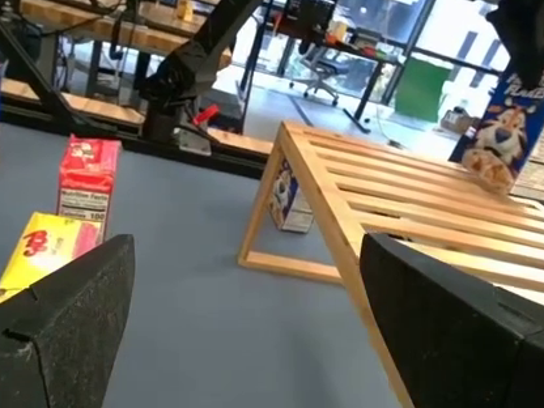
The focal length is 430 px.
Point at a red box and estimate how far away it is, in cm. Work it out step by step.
Location: (92, 154)
Edge pixels: (58, 181), (111, 191)
Size in pixels = sqrt((111 - 58)^2 + (191 - 181)^2) = 54 px
True size: about 3.9 cm
Distance = focal length * true size / size in pixels = 430 * 3.9 / 54 = 31.1 cm
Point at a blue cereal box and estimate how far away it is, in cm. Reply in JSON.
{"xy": [536, 123], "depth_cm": 33.5}
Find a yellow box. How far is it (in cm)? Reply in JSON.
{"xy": [56, 238], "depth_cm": 24.2}
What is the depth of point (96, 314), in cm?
8.1
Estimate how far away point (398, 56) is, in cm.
450.4
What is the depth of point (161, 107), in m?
0.648
